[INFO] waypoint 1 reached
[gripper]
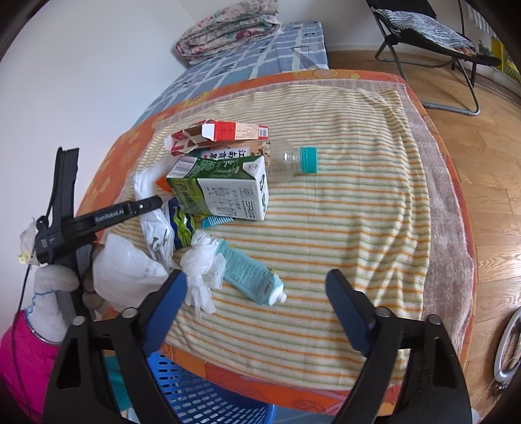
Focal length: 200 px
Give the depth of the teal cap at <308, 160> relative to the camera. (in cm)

21.3 cm

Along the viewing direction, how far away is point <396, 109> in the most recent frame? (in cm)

23.6 cm

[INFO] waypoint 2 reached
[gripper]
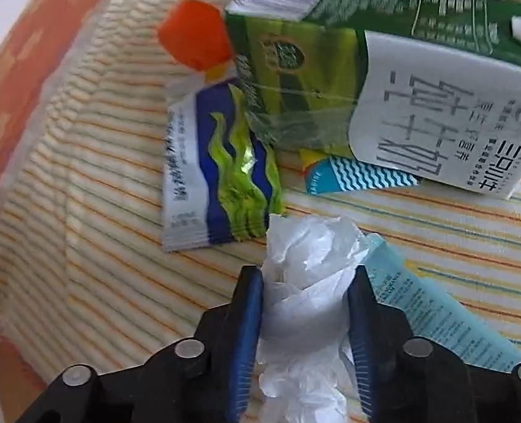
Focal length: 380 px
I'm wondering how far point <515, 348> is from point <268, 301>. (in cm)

8.4 cm

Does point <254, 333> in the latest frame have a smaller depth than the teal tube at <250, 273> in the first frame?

Yes

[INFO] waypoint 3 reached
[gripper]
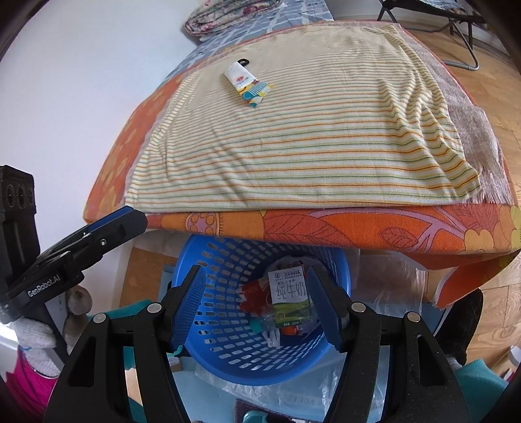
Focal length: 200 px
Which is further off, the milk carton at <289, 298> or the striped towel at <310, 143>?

The milk carton

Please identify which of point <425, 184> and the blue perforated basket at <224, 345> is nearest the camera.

Point <425, 184>

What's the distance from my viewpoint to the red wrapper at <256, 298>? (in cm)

38.6 cm

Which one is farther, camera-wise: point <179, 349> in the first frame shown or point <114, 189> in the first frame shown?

Point <114, 189> in the first frame shown

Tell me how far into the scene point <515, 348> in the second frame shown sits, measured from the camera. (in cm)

10.0 cm

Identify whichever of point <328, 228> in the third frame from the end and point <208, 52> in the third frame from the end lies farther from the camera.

Point <208, 52> in the third frame from the end

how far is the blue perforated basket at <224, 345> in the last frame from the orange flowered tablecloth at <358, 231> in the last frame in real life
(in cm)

26.3 cm

